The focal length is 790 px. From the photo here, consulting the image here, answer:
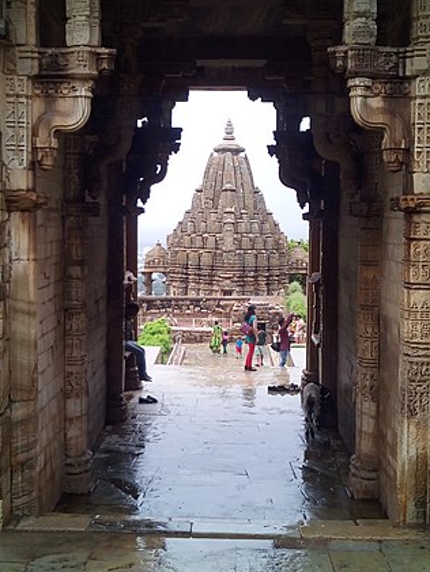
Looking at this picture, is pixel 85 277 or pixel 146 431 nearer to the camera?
pixel 85 277

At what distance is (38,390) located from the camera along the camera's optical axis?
22.5 feet

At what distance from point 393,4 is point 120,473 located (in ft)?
19.1

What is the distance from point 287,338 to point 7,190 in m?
11.1

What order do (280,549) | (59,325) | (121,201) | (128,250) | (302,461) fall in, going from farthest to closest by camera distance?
(128,250) → (121,201) → (302,461) → (59,325) → (280,549)

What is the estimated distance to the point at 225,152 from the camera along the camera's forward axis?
34854mm

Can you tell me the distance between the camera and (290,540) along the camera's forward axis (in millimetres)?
6078

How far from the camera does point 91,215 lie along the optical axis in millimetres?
9036

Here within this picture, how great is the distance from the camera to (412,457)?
6.42 meters

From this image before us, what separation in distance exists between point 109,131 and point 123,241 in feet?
10.3

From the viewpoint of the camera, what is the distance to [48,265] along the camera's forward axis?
7395 millimetres

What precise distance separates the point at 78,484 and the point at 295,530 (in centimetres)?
289

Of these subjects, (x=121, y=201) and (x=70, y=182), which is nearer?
(x=70, y=182)

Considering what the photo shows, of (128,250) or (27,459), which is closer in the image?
(27,459)

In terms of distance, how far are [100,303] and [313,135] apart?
410 centimetres

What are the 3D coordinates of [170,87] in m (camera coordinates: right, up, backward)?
(-0.65, 2.94, -11.62)

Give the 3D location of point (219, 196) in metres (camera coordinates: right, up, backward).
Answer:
(0.21, 3.95, -34.73)

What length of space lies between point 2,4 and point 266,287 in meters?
27.8

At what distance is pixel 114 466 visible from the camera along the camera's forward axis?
30.4 ft

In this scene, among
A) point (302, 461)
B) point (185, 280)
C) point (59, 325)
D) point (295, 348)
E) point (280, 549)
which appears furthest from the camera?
point (185, 280)

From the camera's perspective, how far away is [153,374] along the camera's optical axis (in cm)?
1529

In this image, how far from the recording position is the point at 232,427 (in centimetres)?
1104

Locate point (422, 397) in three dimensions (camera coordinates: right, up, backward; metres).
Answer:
(1.66, -0.89, -6.38)
